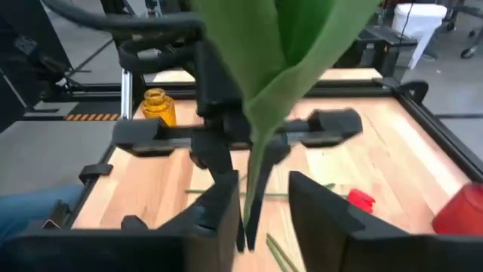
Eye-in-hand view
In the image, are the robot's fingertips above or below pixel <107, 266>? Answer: In the image, the robot's fingertips are above pixel <107, 266>.
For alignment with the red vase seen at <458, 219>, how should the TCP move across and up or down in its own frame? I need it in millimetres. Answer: The gripper should go 299 mm to the right and 177 mm down.
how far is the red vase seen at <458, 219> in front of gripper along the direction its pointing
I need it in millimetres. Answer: Approximately 189 mm.
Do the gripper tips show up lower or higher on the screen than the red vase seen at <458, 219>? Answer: In the image, the gripper tips appear higher than the red vase seen at <458, 219>.
